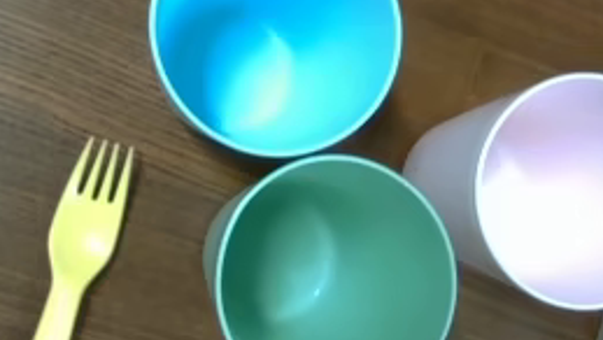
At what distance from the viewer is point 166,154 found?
0.301m

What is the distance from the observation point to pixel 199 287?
303 mm

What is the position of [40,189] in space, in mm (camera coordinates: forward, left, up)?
(286, 102, -8)

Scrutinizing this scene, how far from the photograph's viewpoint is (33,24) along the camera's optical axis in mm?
287

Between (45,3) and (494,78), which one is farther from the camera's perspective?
(494,78)

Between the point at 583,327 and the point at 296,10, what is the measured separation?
190 mm

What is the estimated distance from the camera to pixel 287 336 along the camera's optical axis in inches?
11.70

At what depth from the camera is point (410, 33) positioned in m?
0.331

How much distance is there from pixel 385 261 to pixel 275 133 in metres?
0.066

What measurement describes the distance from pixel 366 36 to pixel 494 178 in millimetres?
115

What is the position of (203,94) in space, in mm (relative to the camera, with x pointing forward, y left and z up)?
(301, 40, 30)

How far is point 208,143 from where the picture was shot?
305 mm

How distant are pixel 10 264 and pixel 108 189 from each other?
0.156 feet

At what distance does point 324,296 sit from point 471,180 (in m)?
0.092

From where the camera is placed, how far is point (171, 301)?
0.300 metres

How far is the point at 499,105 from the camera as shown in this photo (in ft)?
0.847

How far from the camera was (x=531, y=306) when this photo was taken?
1.126 feet

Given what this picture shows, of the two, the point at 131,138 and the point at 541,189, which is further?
the point at 541,189

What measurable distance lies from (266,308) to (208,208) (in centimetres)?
4.7

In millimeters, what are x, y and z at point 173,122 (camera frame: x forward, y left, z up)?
(302, 52, 19)

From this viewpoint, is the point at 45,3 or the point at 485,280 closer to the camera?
the point at 45,3
